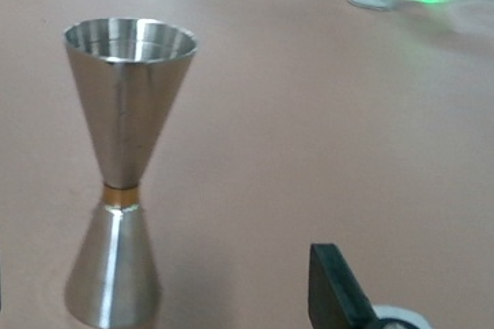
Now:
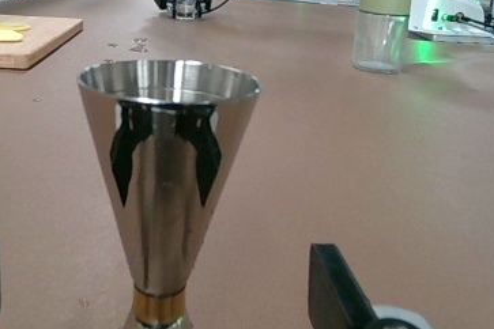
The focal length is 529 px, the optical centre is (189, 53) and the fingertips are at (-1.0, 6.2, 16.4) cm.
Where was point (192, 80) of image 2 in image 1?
[151, 35]
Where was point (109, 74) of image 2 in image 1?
[87, 28]
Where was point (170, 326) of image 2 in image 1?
[128, 210]
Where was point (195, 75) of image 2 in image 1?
[153, 31]
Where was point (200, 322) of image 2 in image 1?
[156, 212]
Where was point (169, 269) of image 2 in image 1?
[126, 171]
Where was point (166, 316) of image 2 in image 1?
[126, 203]
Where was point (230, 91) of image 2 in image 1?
[178, 47]
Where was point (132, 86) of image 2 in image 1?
[105, 38]
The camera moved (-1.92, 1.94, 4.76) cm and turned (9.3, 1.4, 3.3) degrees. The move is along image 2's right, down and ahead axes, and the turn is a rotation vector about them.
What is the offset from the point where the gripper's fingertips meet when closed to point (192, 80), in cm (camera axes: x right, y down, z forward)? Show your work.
In image 1: (151, 35)
Lens distortion: small
With the camera's turn undone = (151, 35) rotated by (-9.3, -1.4, -3.3) degrees = (139, 124)
Parallax in x = 139 − 192 = -53 px
Pixels from centre = 139 − 189 = -50 px
Depth = (focal length × move right − pixels from centre × move ahead) / parallax = (529 × (-1.92) − (-50) × 4.76) / (-53) = (-1015.68 − (-238)) / (-53) = -777.68 / (-53) = 14.7 cm
Right of the camera = (x − centre x) × depth / focal length = (192 − 189) × 14.7 / 529 = 0.1 cm
Down from the camera = (y − centre y) × depth / focal length = (80 − 53) × 14.7 / 529 = 0.8 cm
Offset = (right, down, depth) − fingertips = (0.1, 0.8, 14.7) − (-1.0, 6.2, 16.4) = (1.1, -5.4, -1.7) cm
Would the fingertips close on that exact spot? no
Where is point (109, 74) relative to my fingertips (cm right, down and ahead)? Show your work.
In image 1: (87, 28)
Lens distortion: small
With the camera's turn undone = (87, 28) rotated by (-9.3, -1.4, -3.3) degrees = (74, 121)
Parallax in y = 121 − 74 = 47 px
Pixels from centre = 121 − 53 = 68 px
Depth = (focal length × move down − pixels from centre × move ahead) / parallax = (529 × 1.94 − 68 × 4.76) / 47 = (1026.26 − 323.68) / 47 = 702.58 / 47 = 14.9 cm
Right of the camera = (x − centre x) × depth / focal length = (109 − 189) × 14.9 / 529 = -2.3 cm
Down from the camera = (y − centre y) × depth / focal length = (74 − 53) × 14.9 / 529 = 0.6 cm
Offset = (right, down, depth) − fingertips = (-2.3, 0.6, 14.9) − (-1.0, 6.2, 16.4) = (-1.3, -5.6, -1.5) cm
Would the fingertips close on that exact spot? no
